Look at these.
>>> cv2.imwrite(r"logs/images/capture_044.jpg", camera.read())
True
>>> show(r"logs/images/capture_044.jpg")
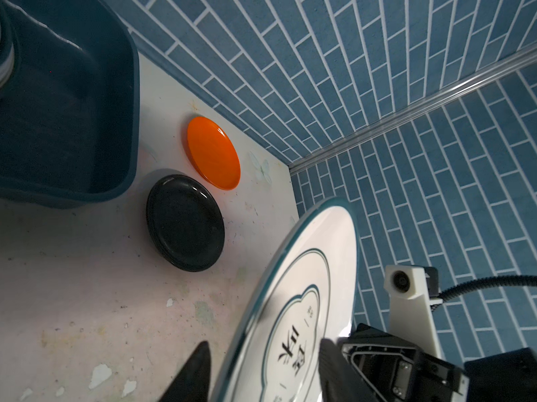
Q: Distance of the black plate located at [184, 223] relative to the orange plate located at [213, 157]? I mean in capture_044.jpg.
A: 17.6 cm
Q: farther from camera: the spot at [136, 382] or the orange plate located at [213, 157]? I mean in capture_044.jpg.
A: The orange plate located at [213, 157]
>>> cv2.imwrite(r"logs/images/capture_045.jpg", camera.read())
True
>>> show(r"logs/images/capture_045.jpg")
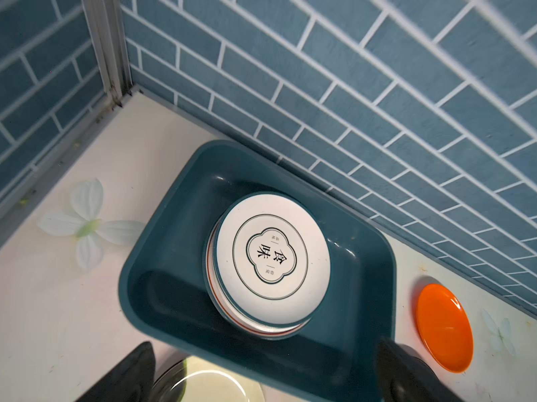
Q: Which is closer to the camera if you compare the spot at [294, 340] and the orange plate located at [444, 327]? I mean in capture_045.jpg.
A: The spot at [294, 340]
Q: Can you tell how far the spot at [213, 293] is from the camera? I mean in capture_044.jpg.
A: 37.4 cm
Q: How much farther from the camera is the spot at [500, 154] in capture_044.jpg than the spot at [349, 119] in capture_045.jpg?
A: 27.0 cm
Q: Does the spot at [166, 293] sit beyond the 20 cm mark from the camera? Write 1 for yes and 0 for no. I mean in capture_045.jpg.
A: 1
